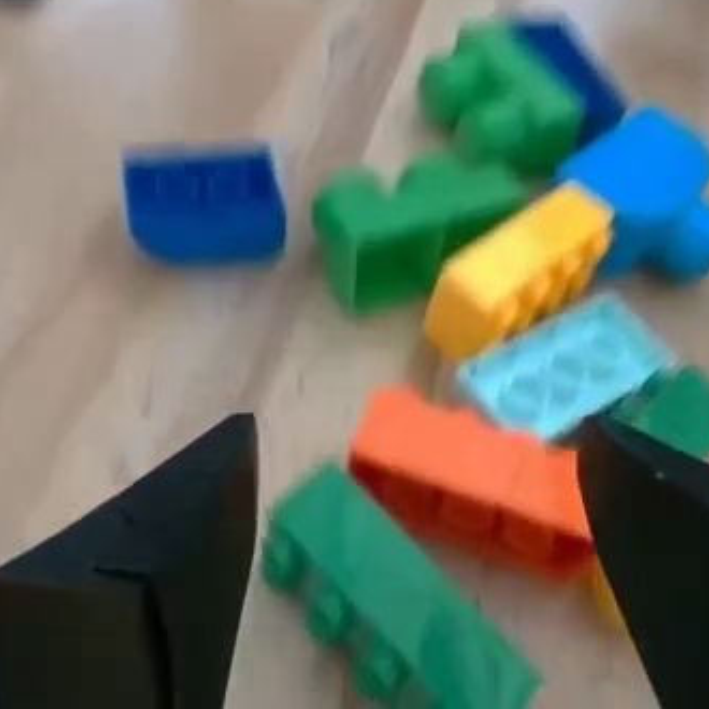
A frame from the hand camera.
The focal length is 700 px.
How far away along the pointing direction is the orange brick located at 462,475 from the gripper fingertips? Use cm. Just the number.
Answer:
4.2
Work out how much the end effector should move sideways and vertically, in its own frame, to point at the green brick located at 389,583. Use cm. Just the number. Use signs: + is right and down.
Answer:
(-0.5, 4.4)
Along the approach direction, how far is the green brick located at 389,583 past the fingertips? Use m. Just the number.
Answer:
0.019
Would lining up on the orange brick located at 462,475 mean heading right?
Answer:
Yes
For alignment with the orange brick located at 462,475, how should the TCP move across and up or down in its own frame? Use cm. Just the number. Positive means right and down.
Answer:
(1.3, 3.3)
